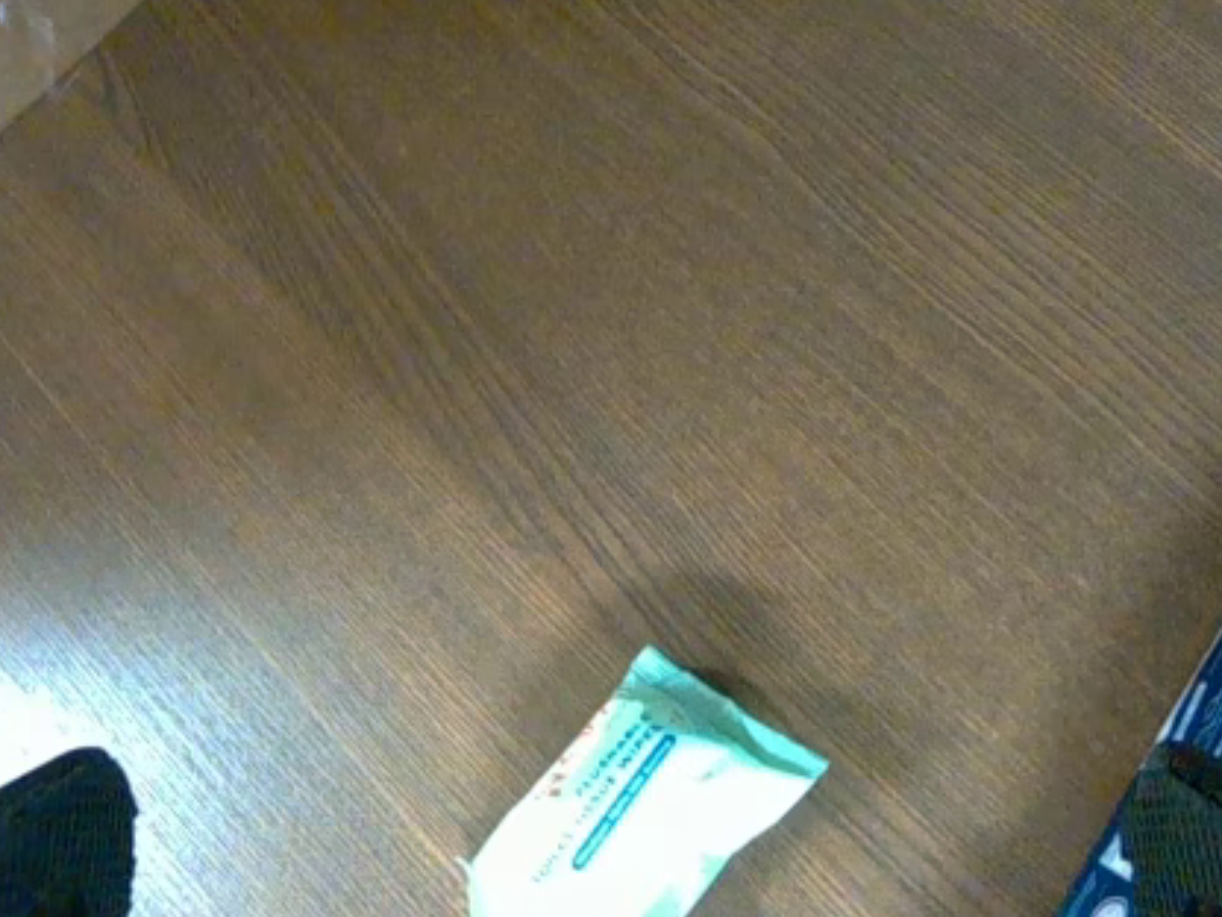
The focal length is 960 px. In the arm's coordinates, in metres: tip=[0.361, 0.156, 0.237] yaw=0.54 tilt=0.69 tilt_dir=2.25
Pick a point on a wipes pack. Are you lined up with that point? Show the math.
Wipes pack: at (674, 780)
Going straight down, the gripper lands at: (734, 722)
Error right in the image ~ -0.018 m
Error up in the image ~ -0.017 m
Image right, in the arm's axes = (cos(yaw), sin(yaw)) = (cos(0.54), sin(0.54)) = (0.858, 0.514)
Image up, in the arm's axes = (-sin(yaw), cos(yaw)) = (-0.514, 0.858)
Move = error right * image right + error up * image up = -0.018 * (0.858, 0.514) + (-0.017) * (-0.514, 0.858) = (-0.007, -0.024) m
Target = tip + move = (0.361, 0.156) + (-0.007, -0.024) = (0.354, 0.132) m
Distance to move = sqrt((-0.007)**2 + (-0.024)**2) = 0.025 m
Lined up (within 0.02 m)? 0.025 >= 0.02, so no
